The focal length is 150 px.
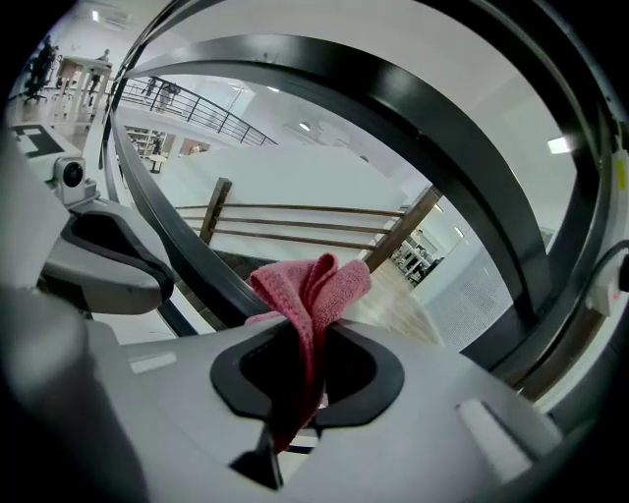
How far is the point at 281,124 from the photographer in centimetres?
573.1

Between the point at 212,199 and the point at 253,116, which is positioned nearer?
the point at 212,199

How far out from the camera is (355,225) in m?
1.368

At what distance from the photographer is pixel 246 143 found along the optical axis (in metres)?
5.244

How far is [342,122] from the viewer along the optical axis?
4662 millimetres

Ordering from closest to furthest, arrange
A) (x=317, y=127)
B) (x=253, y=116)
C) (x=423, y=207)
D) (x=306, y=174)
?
(x=423, y=207) < (x=306, y=174) < (x=253, y=116) < (x=317, y=127)

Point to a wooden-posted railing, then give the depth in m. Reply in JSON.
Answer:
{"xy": [399, 229], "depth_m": 1.196}

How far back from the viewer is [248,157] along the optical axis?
5.017 feet

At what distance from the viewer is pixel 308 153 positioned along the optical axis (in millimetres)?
1350

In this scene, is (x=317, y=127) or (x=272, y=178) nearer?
(x=272, y=178)

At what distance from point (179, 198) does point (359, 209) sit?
2928 millimetres

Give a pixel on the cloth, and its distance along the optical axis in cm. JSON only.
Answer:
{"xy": [311, 288], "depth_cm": 10.0}

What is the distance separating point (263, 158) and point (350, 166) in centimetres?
95.3

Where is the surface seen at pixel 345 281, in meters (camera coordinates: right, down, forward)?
(0.021, 0.025, 0.098)

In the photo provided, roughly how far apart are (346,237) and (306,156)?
902 millimetres

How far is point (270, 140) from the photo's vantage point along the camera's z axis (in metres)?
6.144

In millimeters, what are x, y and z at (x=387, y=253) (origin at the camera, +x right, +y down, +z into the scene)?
(673, 82, 1272)

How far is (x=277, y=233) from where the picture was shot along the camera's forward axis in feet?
5.240

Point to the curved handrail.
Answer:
(187, 258)

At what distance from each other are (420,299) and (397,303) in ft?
3.591
